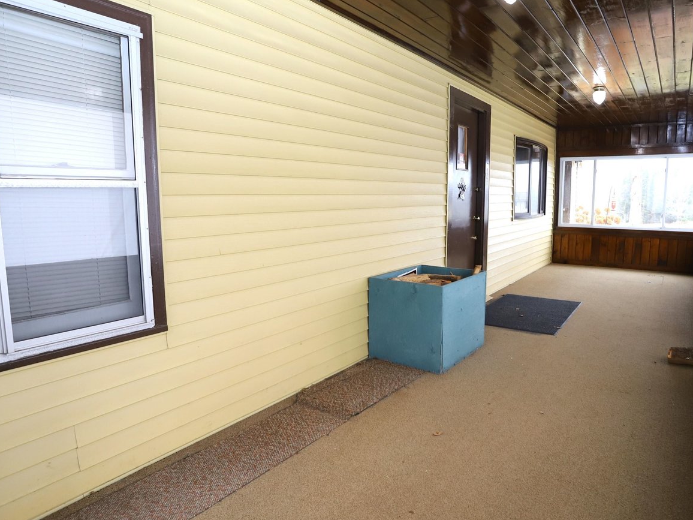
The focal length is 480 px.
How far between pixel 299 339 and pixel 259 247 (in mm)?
734

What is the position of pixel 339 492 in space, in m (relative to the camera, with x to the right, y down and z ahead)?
(-0.03, 1.08, 2.21)

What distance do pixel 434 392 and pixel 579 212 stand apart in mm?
6878

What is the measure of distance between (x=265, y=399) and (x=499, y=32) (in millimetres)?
3212

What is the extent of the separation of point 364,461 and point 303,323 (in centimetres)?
107

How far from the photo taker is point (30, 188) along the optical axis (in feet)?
6.42

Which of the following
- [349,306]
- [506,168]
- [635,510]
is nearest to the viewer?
[635,510]

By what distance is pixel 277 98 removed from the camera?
293 cm

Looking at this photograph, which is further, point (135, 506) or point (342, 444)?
point (342, 444)

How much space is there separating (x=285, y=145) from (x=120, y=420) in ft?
5.78

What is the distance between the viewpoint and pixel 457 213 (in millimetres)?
5146

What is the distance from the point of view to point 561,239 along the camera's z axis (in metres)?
8.74

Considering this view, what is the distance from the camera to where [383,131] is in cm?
387

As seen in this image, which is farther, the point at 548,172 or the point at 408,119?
the point at 548,172

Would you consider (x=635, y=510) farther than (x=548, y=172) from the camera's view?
No

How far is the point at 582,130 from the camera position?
8.30m

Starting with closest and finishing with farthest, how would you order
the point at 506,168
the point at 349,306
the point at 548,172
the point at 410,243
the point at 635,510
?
the point at 635,510
the point at 349,306
the point at 410,243
the point at 506,168
the point at 548,172

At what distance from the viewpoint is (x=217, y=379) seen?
2.72m

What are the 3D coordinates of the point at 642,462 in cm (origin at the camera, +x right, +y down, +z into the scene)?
(152, 104, 234)

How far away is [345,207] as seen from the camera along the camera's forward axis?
3537 millimetres

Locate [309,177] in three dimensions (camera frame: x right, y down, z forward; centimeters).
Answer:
(-24, -55, 320)

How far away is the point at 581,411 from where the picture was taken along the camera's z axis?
2935mm

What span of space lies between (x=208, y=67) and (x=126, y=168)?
2.36 feet
